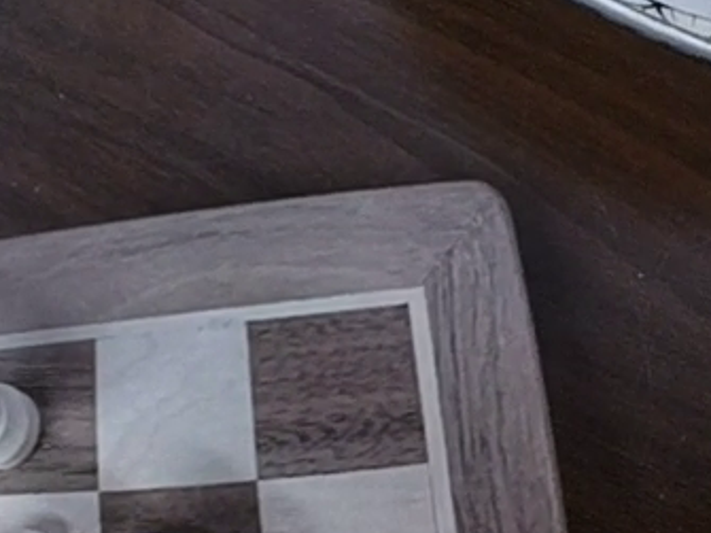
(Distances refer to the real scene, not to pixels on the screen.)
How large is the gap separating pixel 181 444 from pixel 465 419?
5.2 cm

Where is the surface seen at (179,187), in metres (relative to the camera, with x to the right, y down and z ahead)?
(-0.044, -0.020, 0.175)

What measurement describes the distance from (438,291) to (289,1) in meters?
0.106

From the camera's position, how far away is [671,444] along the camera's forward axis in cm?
14.6

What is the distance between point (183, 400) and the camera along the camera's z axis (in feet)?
0.425

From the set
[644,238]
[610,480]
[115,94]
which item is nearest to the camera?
[610,480]

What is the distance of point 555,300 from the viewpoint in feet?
0.524

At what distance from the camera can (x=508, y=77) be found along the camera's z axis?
18.3 centimetres

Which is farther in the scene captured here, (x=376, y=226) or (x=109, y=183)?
(x=109, y=183)

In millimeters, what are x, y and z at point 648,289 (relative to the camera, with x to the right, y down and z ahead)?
(69, 5, 160)

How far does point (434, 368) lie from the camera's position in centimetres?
13.0

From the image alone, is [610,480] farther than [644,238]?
No

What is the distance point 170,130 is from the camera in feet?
0.594

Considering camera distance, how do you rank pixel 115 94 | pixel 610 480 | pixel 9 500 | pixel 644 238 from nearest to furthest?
pixel 9 500 < pixel 610 480 < pixel 644 238 < pixel 115 94

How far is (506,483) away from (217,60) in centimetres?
13.2

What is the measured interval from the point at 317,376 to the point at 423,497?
2.9 cm

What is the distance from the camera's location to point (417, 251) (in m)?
0.139

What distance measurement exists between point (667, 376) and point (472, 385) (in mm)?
55

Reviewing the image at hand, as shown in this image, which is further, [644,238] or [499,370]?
[644,238]

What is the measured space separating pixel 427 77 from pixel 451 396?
0.092 metres

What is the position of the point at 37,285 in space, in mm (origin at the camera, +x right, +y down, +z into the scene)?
(-66, 3, 140)

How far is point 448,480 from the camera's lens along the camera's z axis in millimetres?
122

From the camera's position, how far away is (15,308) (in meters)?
0.138
